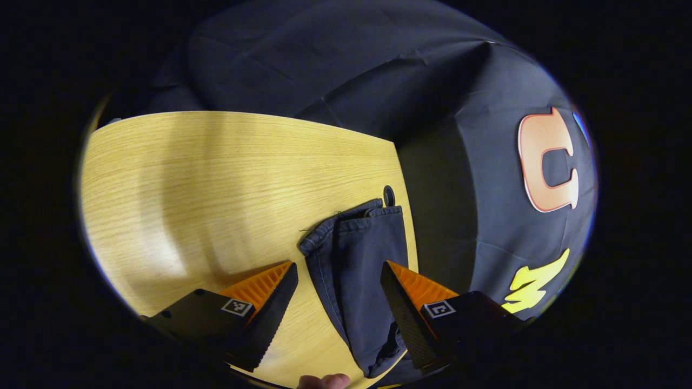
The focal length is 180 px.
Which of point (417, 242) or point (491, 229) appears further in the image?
point (417, 242)

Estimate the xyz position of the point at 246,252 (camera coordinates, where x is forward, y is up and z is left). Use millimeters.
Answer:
(117, -51, 80)

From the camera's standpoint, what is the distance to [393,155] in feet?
1.400

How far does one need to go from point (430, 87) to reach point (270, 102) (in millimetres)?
412

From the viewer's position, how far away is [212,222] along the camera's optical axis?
0.327ft

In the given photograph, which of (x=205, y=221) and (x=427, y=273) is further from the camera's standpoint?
(x=427, y=273)

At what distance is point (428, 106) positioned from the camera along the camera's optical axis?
0.342 metres

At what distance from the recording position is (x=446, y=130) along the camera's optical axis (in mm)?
330

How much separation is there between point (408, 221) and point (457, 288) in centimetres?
30.9

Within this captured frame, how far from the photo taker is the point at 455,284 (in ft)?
1.267

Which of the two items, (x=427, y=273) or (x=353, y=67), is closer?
(x=353, y=67)

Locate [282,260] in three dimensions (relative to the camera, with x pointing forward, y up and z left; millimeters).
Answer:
(141, -65, 57)

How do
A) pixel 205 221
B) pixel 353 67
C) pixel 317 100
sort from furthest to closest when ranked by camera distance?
pixel 317 100 → pixel 353 67 → pixel 205 221

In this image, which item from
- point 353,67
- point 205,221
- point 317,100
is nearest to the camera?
point 205,221

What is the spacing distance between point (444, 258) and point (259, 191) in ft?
1.615

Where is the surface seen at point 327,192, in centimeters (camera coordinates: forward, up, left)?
(20.7, 0.7, 2.1)

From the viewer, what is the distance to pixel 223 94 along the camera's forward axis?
27.9cm

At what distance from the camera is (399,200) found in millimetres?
406

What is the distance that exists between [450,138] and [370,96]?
9.33 inches

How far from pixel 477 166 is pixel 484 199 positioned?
0.089m

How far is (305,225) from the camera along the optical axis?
0.560ft

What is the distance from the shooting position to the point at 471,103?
0.872 ft

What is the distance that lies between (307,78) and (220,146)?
1.137 feet
